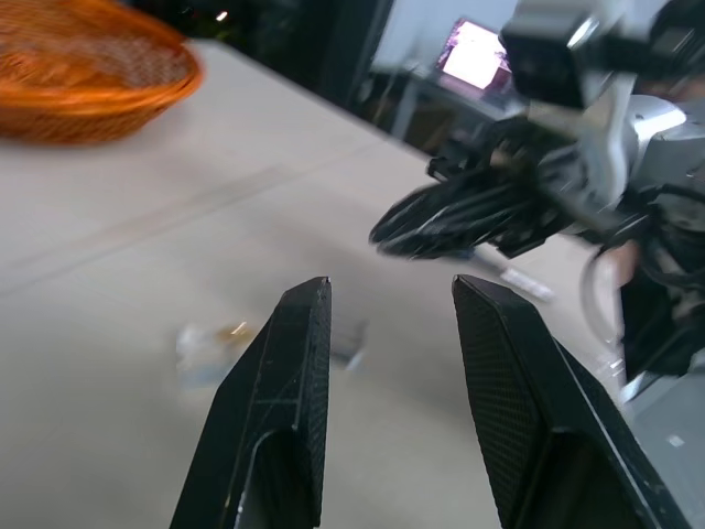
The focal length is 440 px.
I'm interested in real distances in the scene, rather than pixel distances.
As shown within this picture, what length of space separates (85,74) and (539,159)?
0.489 m

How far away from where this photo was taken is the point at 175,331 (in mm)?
260

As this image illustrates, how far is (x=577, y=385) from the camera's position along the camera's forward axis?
6.3 centimetres

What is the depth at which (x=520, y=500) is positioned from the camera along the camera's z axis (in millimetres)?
66

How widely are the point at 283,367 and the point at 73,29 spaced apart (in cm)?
57.9

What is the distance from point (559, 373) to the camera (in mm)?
64

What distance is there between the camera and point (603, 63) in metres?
0.175

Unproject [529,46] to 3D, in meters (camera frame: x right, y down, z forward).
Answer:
(0.072, -0.089, 0.174)

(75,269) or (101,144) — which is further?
(101,144)

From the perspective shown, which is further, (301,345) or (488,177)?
(488,177)

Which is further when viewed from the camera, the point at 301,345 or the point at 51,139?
the point at 51,139

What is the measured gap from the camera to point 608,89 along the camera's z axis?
189mm

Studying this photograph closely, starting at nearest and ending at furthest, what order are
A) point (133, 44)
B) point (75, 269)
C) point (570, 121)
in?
point (570, 121), point (75, 269), point (133, 44)

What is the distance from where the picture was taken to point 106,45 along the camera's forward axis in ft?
1.595

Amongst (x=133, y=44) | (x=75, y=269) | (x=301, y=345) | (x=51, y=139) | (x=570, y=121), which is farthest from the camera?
(x=133, y=44)

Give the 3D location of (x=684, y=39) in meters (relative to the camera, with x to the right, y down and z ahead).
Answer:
(0.128, -0.088, 0.165)

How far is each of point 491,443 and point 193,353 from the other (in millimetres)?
212

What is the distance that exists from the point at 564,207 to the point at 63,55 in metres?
0.530

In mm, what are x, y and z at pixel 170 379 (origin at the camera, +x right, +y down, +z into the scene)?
(-99, 62, 235)

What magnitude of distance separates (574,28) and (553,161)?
0.068m

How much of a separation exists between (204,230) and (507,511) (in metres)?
0.322

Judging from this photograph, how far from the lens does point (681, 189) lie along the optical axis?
24.4cm

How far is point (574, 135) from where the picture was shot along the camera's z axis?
214mm
